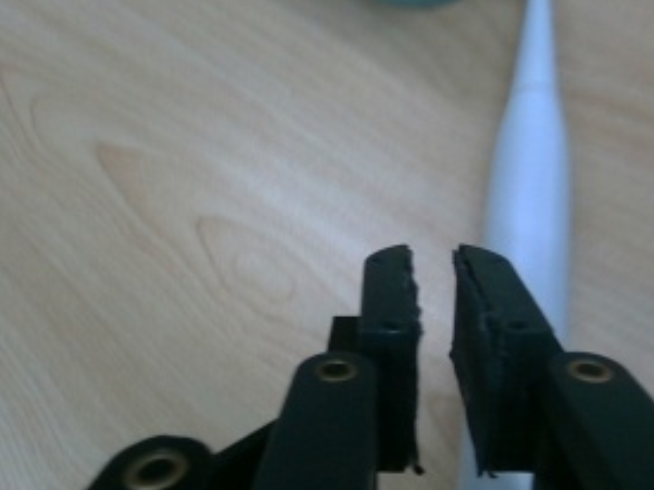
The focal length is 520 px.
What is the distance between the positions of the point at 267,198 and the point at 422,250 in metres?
0.06

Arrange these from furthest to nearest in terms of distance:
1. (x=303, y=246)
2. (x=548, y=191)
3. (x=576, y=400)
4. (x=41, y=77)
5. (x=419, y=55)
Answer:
(x=41, y=77), (x=419, y=55), (x=303, y=246), (x=548, y=191), (x=576, y=400)

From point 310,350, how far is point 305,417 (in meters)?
0.10

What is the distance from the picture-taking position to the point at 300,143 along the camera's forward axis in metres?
0.19

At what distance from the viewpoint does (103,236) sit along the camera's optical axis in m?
0.19

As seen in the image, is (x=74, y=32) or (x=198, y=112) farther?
(x=74, y=32)

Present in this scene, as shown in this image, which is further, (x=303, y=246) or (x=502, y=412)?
(x=303, y=246)

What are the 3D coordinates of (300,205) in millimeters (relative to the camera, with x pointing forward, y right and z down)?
(177, -8, -13)

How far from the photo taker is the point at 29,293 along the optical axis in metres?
0.19

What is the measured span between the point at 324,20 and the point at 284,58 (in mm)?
23

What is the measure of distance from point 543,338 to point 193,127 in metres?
0.16

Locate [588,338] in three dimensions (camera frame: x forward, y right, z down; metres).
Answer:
(0.139, 0.074, 0.027)

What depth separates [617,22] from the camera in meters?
0.18

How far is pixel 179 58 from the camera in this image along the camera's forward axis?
0.711 feet

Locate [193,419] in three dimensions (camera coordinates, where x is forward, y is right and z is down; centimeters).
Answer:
(15.6, -3.8, 5.1)

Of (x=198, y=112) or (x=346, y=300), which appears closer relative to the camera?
(x=346, y=300)

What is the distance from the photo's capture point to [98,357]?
0.561ft

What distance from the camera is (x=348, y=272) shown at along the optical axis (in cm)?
16.4

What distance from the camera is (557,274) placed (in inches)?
5.51

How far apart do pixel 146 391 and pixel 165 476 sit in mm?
112

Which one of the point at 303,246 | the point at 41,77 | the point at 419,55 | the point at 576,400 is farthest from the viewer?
the point at 41,77

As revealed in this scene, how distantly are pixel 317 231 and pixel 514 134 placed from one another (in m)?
0.07

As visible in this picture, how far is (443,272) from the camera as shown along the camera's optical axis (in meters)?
0.16
